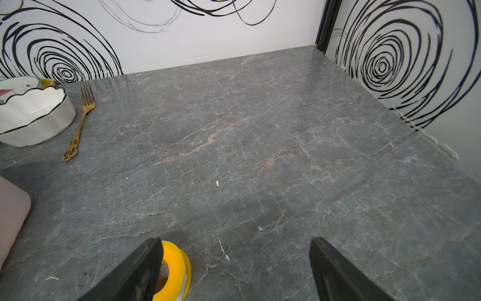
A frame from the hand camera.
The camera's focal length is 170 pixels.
(1) In gripper terms, how much left/right and up/down until the tool tip points at the yellow tape spool seen at (176, 259)?
[A] left: 6.0 centimetres / up: 7.8 centimetres
[B] right: 6.0 centimetres / down: 7.8 centimetres
[C] right: 6.0 centimetres / up: 7.8 centimetres
[D] left: 6.0 centimetres / down: 7.8 centimetres
Solution: [D] left: 6.0 centimetres / down: 7.8 centimetres
(2) how much distance between gripper fingers and the gold fork
[A] 24.7 centimetres
[B] 37.1 centimetres
Solution: [B] 37.1 centimetres
(3) Distance of the yellow tape spool seen at (176, 259) from the lens?
[A] 26.7 centimetres
[B] 16.7 centimetres
Solution: [B] 16.7 centimetres
